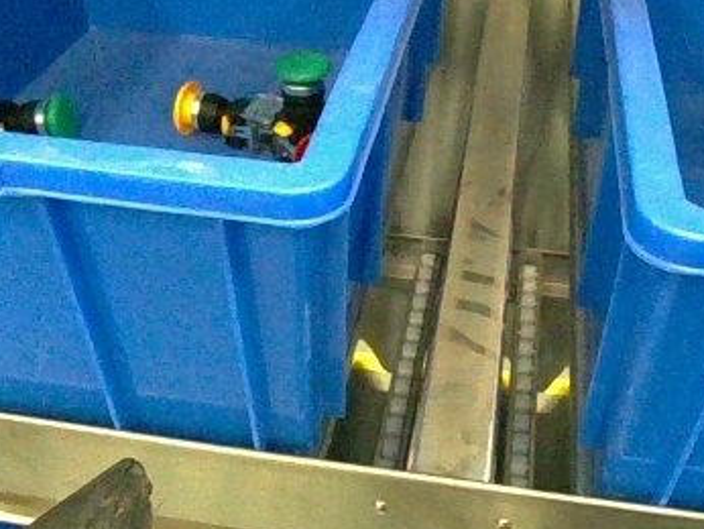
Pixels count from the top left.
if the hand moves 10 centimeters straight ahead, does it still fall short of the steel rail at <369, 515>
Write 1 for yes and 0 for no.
1
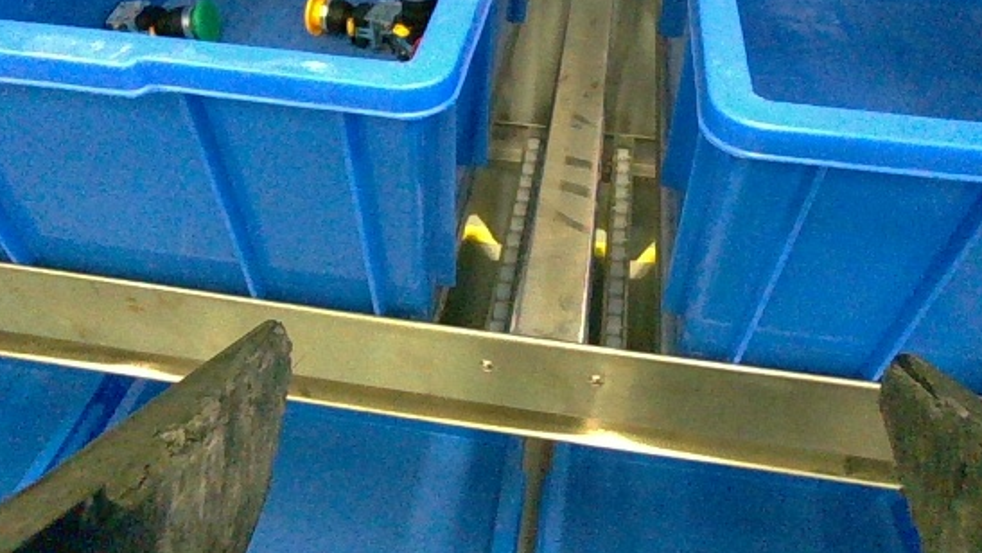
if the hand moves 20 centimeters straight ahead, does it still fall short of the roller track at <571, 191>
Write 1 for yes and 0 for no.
1
